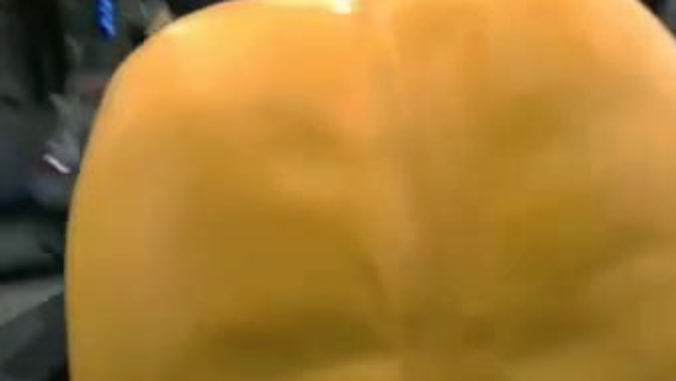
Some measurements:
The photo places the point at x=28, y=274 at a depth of 856 millimeters.
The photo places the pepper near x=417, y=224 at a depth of 63 millimeters.
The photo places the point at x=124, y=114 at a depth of 65 millimeters.
